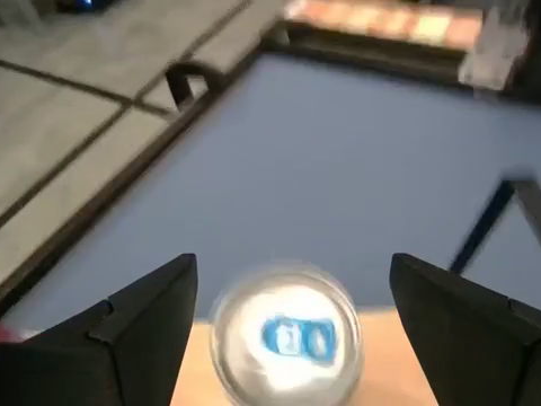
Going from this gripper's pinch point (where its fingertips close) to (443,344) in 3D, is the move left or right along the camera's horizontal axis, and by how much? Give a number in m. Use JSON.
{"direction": "right", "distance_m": 0.031}

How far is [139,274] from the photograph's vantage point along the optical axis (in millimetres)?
365

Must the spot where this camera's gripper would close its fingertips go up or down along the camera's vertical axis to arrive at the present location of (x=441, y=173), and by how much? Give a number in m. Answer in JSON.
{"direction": "up", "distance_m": 0.051}

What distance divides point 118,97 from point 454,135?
1.994 metres

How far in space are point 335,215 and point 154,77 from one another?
2001mm

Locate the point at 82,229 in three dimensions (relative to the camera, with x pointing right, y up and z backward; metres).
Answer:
(-0.207, -0.029, -0.395)

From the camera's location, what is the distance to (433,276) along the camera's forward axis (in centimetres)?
8.8

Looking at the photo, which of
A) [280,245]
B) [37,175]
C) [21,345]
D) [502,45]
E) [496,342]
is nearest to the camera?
[21,345]

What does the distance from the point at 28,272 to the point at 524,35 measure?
60.6cm

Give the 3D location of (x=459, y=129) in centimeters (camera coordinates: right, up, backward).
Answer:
(21.3, 8.3, -41.7)

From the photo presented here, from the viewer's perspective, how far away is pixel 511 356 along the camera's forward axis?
6.3 centimetres

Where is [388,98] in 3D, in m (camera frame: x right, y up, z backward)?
(0.150, 0.133, -0.469)

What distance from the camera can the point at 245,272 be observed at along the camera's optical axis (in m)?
0.350

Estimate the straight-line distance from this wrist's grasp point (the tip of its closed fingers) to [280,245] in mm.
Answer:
256

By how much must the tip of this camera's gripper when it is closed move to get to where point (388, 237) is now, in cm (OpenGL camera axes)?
(10.5, -1.3, -24.2)

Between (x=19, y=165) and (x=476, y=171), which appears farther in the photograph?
(x=19, y=165)

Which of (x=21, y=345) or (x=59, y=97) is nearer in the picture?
(x=21, y=345)

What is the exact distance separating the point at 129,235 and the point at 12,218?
1.521 m

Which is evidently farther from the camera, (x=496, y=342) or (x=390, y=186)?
(x=390, y=186)

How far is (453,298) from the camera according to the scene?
0.254ft

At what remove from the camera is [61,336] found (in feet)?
0.193

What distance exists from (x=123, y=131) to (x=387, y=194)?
5.713 feet

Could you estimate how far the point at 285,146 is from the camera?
17.53 inches

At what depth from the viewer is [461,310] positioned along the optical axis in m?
0.075

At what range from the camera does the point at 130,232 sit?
1.312 ft

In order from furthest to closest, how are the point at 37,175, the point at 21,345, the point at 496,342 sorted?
1. the point at 37,175
2. the point at 496,342
3. the point at 21,345

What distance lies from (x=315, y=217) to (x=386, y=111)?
17.8 centimetres
